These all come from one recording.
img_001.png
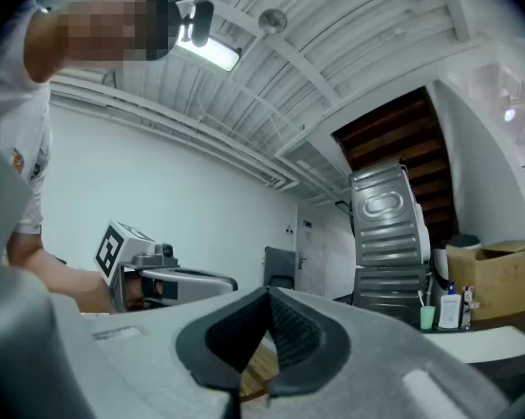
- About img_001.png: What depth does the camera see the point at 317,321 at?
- 0.2 feet.
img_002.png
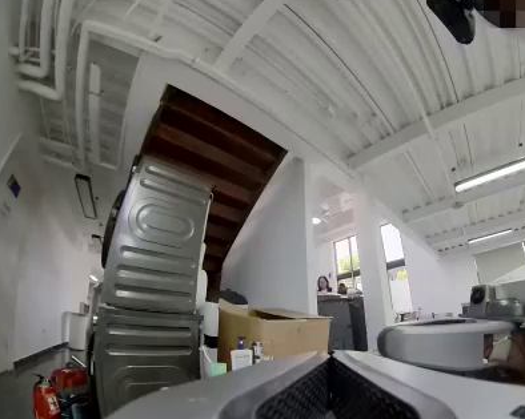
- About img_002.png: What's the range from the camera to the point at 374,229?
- 6.9 feet.
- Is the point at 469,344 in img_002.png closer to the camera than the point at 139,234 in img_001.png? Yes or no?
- Yes.
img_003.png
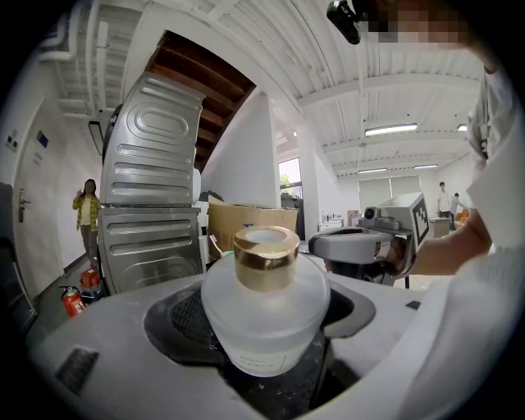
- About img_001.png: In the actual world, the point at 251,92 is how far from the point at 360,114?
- 4.0 feet.
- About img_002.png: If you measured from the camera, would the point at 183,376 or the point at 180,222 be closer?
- The point at 183,376.
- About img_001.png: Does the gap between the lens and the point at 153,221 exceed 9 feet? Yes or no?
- No.
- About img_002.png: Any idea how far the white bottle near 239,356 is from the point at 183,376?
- 1.3 feet.
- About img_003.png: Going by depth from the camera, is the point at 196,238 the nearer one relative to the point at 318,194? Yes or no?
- Yes.
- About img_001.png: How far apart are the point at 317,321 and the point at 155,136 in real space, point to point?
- 8.4 feet.
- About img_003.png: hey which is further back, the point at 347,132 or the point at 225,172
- The point at 347,132.
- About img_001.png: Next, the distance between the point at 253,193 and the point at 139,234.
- 7.4 feet.
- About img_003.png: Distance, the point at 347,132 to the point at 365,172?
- 10.0 feet.
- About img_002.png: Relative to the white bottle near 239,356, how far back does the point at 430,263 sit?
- 12.4 feet.
